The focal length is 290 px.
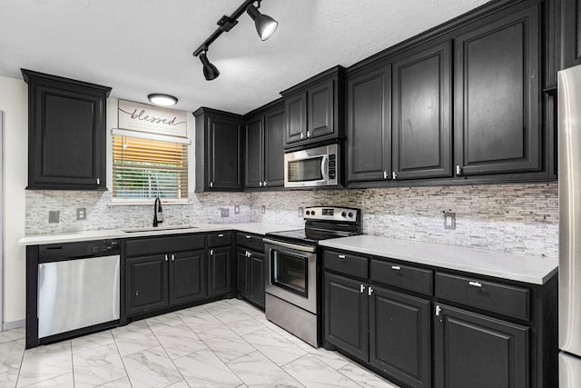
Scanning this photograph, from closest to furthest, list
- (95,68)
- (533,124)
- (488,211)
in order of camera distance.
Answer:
(533,124), (488,211), (95,68)

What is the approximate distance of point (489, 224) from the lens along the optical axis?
2.07 metres

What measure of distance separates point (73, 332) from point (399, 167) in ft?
10.6

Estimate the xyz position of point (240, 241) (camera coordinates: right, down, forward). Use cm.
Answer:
(-63, 59, 368)

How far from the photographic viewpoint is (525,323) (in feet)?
4.72

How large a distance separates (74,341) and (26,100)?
2434mm

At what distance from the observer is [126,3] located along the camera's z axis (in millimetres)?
1806

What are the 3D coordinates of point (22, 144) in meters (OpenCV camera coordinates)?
(-2.70, -0.49, 2.96)

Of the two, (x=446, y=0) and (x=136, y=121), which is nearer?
(x=446, y=0)

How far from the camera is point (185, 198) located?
4.07 m

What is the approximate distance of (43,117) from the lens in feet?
9.35

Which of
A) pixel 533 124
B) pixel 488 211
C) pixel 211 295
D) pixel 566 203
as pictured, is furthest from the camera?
pixel 211 295

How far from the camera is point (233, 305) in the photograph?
11.7ft

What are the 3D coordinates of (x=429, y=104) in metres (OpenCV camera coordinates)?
(1.01, -0.65, 2.12)

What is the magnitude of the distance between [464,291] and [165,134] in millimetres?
3716

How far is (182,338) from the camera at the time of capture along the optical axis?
2715mm

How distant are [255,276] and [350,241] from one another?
139cm

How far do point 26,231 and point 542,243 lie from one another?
174 inches

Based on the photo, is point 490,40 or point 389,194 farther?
point 389,194

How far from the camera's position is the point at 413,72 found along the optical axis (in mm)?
2229

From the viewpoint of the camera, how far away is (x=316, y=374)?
2150 millimetres

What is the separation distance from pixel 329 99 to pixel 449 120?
1142 mm

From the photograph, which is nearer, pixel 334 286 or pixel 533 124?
pixel 533 124
